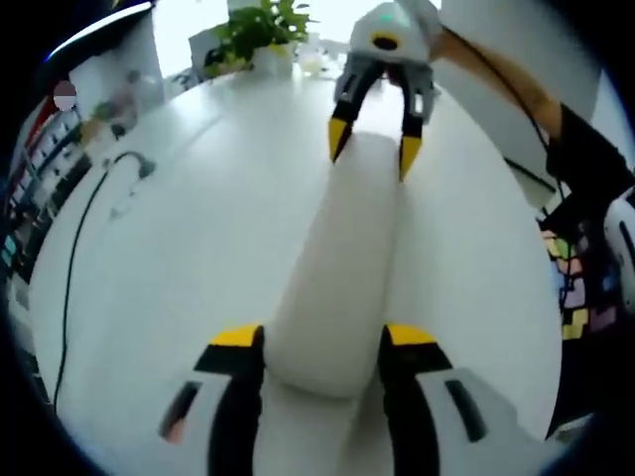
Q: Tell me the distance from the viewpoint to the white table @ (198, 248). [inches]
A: Approximately 6.1 in.
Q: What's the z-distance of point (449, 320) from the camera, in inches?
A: Approximately 4.7 in.
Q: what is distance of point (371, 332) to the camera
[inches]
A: Approximately 3.5 in.
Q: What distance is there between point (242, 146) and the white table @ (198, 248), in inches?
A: Approximately 6.5 in.
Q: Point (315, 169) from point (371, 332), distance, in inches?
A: Approximately 6.8 in.
